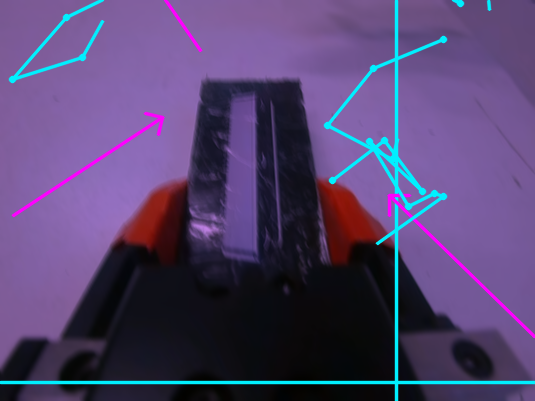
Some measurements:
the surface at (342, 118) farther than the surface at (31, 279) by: 5.8cm
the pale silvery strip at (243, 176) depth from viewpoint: 11.7cm
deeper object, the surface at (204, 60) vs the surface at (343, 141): the surface at (204, 60)
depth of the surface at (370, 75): 20.1cm
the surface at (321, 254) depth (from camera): 9.9cm
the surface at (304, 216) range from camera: 10.7cm
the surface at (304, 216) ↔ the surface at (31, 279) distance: 12.8cm
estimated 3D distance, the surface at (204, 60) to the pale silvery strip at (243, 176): 13.8cm
